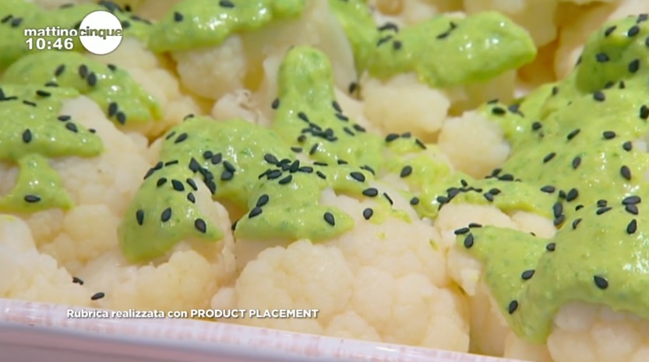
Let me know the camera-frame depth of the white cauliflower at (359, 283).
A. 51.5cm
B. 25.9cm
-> B
